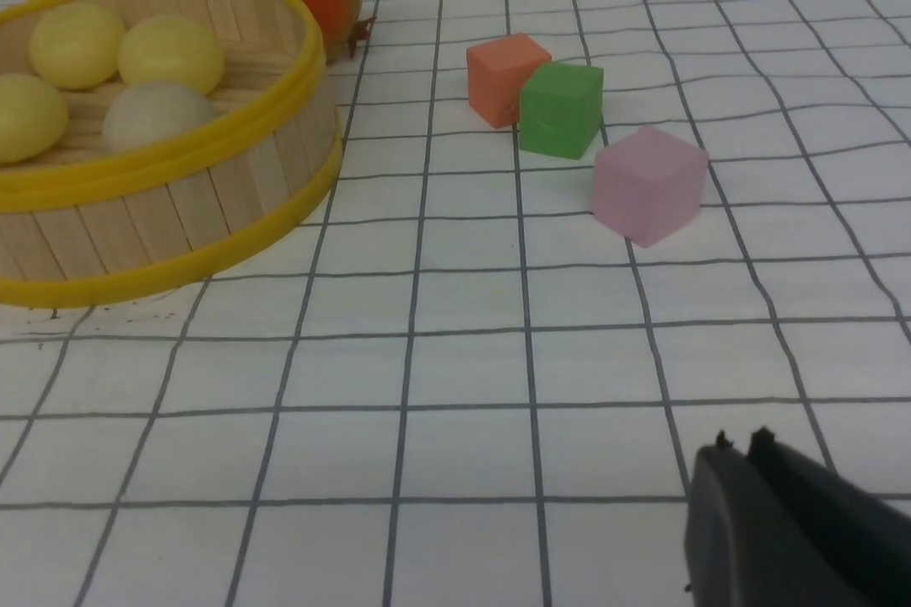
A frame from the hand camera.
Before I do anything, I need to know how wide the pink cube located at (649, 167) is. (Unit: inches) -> 2.1 inches, roughly.
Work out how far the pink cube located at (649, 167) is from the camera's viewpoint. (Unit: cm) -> I'd estimate 33.5 centimetres.
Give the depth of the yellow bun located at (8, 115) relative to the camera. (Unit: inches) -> About 14.7 inches from the camera.
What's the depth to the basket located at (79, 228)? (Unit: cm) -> It's 32.2 centimetres away.
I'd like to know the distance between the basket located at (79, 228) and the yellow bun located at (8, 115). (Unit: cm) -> I get 9.9 centimetres.
